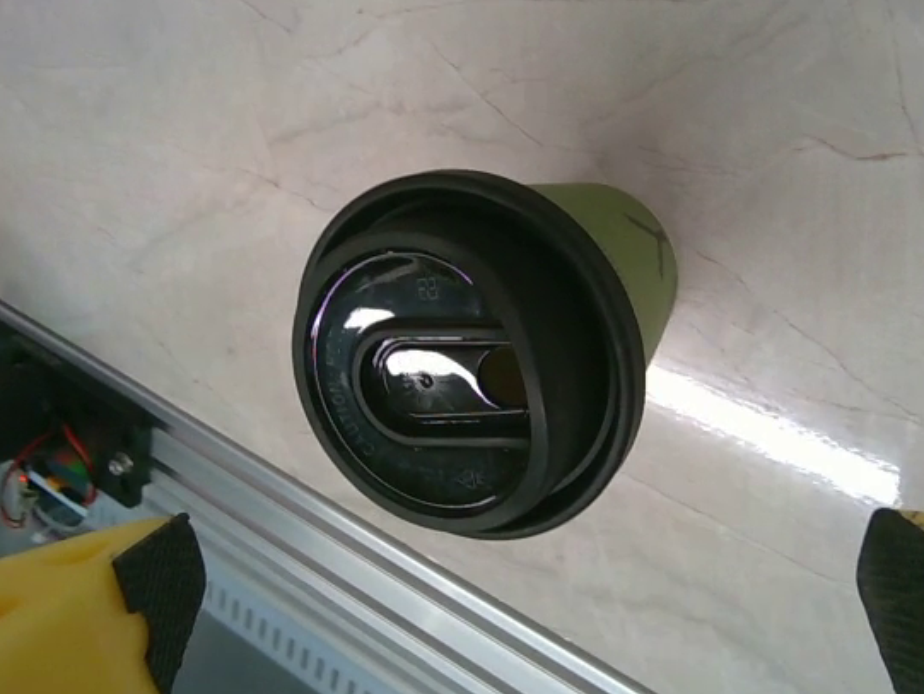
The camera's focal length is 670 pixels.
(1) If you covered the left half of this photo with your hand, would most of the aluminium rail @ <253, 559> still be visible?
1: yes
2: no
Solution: 2
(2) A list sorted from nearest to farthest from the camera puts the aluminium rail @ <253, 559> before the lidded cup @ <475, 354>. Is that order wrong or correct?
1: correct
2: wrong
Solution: 2
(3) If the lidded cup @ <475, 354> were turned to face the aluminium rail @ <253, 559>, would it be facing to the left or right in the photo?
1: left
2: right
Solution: 1
